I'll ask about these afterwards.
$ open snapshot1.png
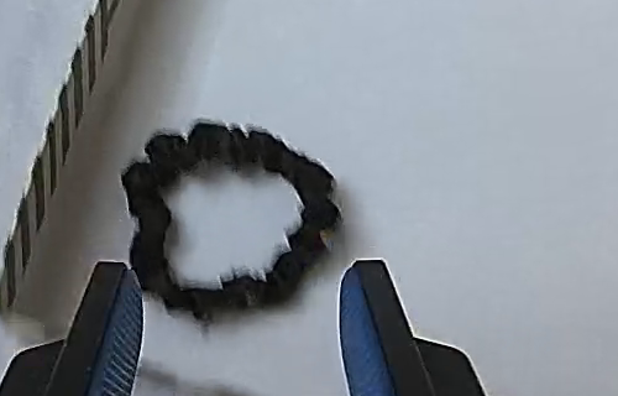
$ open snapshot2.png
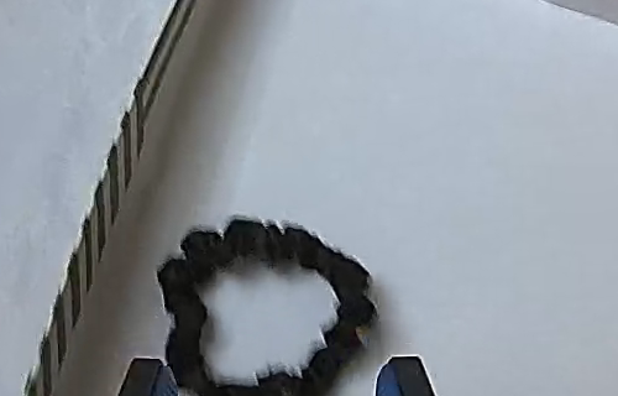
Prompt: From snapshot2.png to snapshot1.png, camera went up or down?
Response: Down.

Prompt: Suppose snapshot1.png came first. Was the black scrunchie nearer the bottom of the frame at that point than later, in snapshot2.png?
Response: No.

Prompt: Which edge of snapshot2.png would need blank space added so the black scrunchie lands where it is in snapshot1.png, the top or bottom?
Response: Bottom.

